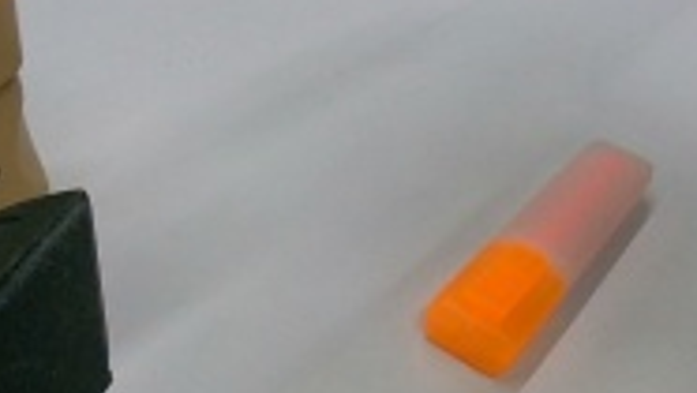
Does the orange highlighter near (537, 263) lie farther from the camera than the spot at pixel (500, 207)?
no
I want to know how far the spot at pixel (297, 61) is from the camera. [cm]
32.9
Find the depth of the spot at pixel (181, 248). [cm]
23.3
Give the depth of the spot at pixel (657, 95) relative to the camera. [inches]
13.8
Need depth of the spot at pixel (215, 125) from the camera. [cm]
28.5
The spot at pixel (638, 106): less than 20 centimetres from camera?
no
